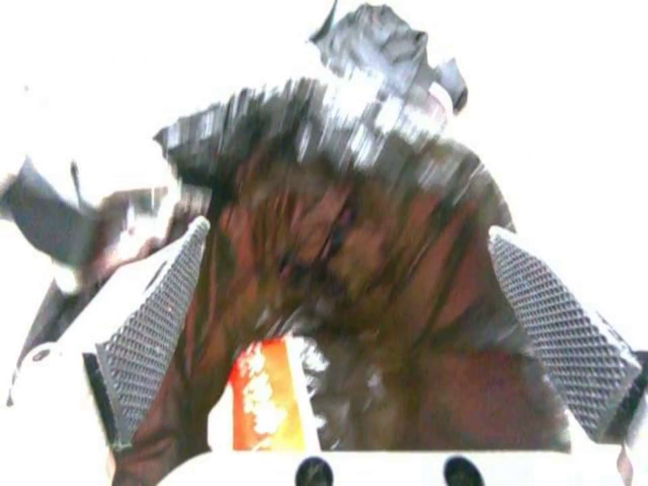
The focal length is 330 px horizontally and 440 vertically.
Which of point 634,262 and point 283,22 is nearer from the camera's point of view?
point 634,262

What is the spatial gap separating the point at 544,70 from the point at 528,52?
56 mm

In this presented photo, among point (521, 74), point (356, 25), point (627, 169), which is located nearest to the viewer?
point (627, 169)

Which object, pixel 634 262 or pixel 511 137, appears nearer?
pixel 634 262

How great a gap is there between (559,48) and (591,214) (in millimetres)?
304

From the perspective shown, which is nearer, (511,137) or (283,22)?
(511,137)

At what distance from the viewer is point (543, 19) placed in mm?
804

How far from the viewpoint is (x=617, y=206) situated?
0.711m

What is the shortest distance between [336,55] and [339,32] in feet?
0.428

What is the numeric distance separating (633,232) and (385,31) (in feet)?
2.504

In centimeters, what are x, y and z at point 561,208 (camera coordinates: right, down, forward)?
(57.5, -6.7, 80.3)

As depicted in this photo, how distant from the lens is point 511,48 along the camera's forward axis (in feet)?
2.870

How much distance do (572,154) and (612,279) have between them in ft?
0.745

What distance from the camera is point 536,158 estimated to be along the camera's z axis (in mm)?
842

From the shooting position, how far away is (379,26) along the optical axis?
1.067 m

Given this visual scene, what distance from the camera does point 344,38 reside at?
40.85 inches

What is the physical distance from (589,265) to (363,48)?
28.72 inches

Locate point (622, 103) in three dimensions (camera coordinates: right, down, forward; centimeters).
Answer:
(62.4, -22.4, 69.2)

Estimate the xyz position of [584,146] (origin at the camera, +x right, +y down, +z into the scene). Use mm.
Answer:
(594, -170, 753)

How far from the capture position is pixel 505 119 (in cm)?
90.4

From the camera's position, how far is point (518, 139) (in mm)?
879

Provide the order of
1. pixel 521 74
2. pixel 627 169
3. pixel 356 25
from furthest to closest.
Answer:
pixel 356 25 → pixel 521 74 → pixel 627 169

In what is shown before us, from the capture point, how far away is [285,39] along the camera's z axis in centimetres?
108.4
